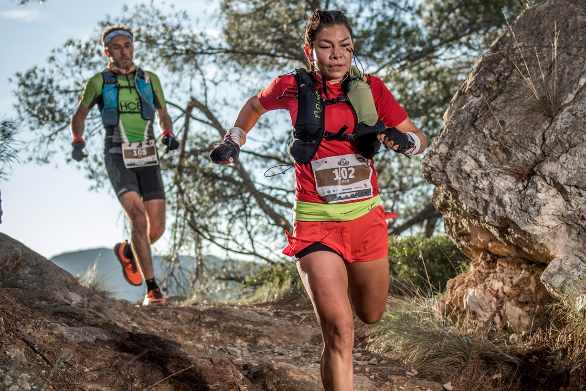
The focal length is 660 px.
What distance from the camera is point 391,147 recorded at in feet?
11.9

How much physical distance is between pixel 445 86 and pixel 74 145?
6.31 meters

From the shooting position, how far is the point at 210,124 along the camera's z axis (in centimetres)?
1072

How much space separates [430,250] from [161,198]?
3384 mm

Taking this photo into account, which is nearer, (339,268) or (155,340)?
(339,268)

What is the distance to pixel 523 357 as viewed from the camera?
4.94 metres

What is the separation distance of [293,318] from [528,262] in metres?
3.01

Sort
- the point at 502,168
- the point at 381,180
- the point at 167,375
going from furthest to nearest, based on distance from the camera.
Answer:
the point at 381,180 → the point at 502,168 → the point at 167,375

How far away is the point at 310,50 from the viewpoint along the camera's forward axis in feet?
12.8

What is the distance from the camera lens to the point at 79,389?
394cm

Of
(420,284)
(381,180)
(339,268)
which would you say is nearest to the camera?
(339,268)

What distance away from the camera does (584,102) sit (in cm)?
504

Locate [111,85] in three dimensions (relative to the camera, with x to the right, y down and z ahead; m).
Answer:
(-1.85, -1.12, 6.80)

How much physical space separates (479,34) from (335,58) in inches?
323

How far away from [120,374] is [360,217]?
6.11 ft

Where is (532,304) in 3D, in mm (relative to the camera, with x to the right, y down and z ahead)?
(1885, 859, 5138)

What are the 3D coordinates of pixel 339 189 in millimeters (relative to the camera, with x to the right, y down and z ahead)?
(253, -35, 3579)

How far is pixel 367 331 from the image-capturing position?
6.48 meters

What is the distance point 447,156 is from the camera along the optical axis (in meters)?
5.36

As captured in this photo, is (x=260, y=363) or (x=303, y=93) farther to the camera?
(x=260, y=363)

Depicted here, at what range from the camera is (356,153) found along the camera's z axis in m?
3.69

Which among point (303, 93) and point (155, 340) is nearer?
point (303, 93)

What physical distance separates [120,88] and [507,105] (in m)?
3.81
